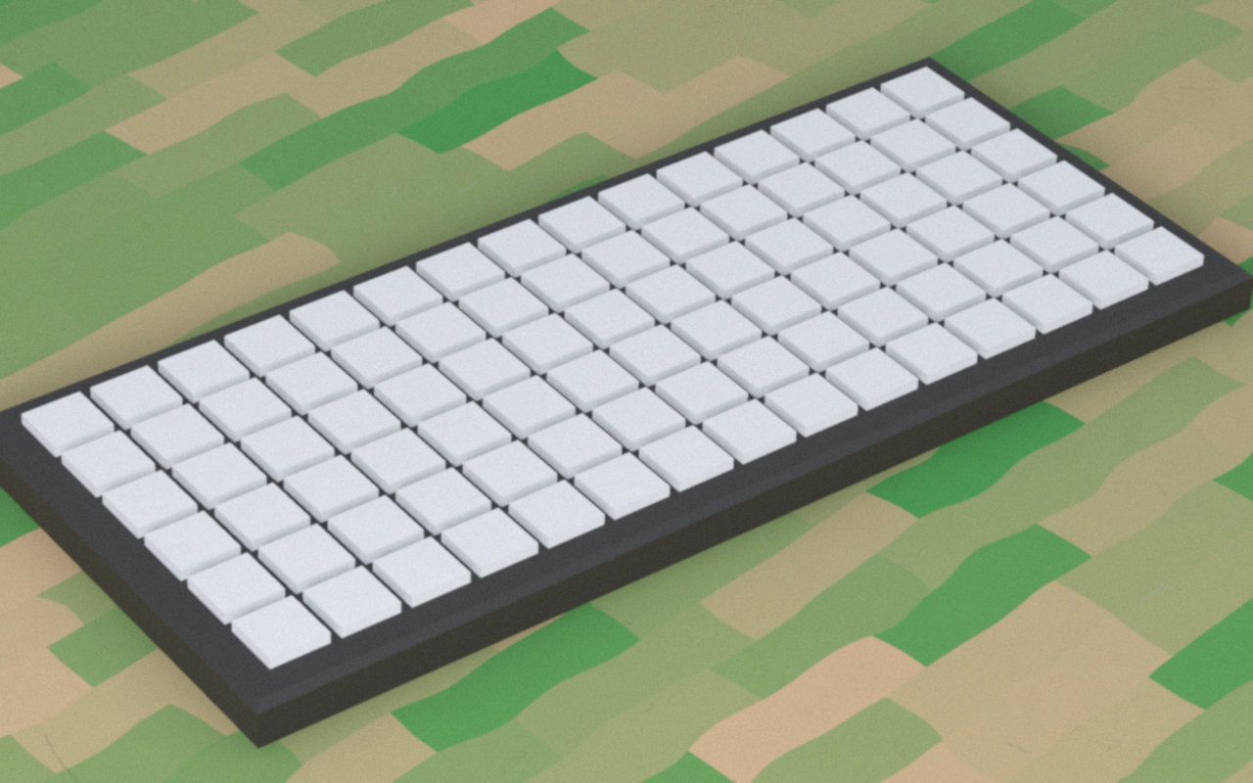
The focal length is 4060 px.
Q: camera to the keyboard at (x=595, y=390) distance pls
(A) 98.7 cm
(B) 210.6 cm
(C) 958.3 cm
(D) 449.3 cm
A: A
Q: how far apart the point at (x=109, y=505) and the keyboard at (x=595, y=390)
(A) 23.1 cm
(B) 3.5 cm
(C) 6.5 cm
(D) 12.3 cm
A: D
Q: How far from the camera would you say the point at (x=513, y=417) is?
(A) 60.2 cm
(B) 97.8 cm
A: B
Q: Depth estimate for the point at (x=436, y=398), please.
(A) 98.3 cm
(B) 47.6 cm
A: A
